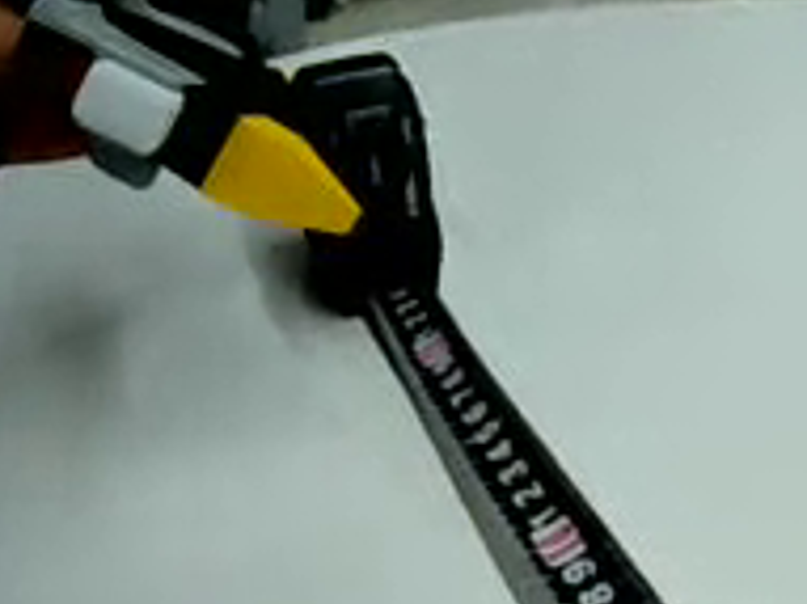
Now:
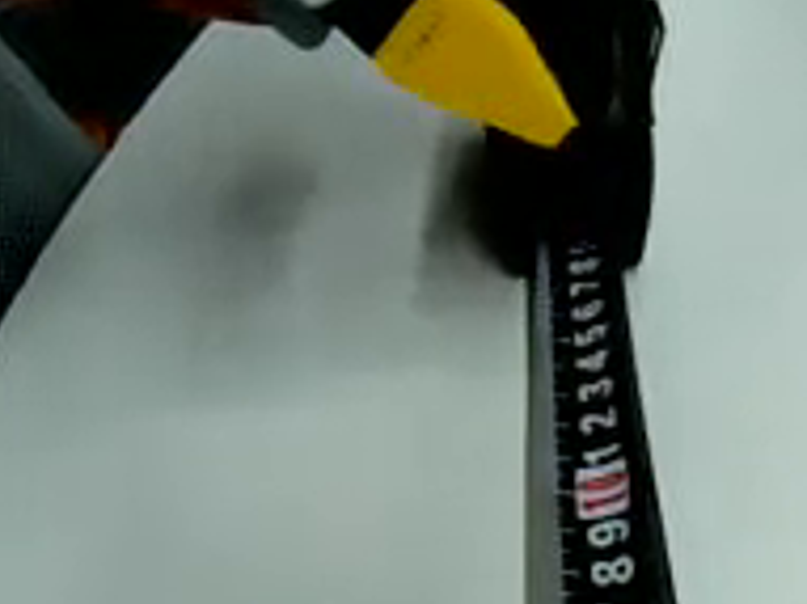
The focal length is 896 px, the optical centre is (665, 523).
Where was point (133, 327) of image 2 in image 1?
[41, 420]
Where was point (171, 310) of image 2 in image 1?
[71, 401]
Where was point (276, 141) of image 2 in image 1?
[101, 271]
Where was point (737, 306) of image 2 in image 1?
[515, 300]
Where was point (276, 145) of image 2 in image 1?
[102, 274]
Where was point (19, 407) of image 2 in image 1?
out of view
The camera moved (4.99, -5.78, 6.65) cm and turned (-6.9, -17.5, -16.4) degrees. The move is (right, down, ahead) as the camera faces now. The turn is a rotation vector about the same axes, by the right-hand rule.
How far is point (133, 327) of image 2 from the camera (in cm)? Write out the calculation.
Match in image 1: (41, 420)
Lens distortion: too large to triangulate
Depth by eye ≈ 22.8 cm
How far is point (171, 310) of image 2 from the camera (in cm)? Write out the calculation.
Match in image 1: (71, 401)
Lens distortion: too large to triangulate
Depth by eye ≈ 23.2 cm
